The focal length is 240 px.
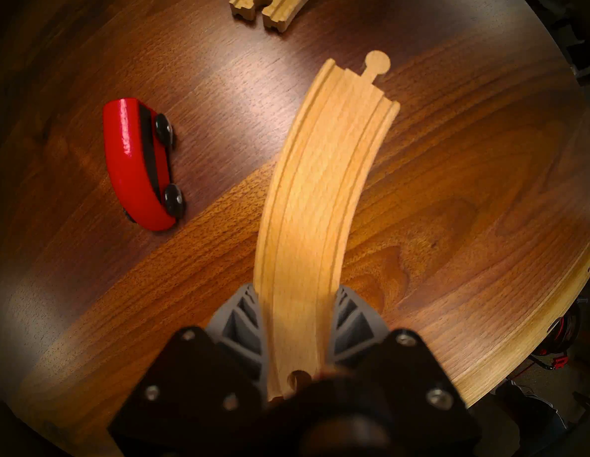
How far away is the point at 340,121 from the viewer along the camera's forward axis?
10.0cm

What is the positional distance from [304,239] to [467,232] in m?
0.124

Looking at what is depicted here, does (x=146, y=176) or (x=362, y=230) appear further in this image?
(x=362, y=230)

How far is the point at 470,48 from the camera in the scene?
0.145 m

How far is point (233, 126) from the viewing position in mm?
146

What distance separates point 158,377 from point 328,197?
90 millimetres

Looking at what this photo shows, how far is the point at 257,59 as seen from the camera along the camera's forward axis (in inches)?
5.60

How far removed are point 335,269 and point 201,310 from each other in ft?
0.321

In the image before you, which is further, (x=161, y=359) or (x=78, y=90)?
(x=78, y=90)

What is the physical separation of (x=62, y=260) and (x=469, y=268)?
0.964 feet

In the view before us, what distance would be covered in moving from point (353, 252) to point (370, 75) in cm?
10.1

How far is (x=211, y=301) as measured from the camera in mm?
156

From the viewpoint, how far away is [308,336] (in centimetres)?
11.7

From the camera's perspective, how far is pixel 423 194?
15.4 cm

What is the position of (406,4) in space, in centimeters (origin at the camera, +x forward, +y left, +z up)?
(14.0, -8.1, 16.2)

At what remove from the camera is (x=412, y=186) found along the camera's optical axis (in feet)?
0.502

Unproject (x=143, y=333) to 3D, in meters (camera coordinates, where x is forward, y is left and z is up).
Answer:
(0.156, 0.106, -0.073)

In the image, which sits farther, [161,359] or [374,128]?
[374,128]

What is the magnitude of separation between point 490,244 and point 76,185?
0.297m

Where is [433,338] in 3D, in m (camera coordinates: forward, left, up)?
(0.163, -0.100, -0.080)

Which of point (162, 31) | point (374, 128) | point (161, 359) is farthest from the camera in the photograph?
point (162, 31)

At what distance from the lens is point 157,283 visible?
15.3 cm

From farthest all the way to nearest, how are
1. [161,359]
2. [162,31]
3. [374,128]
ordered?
[162,31]
[374,128]
[161,359]
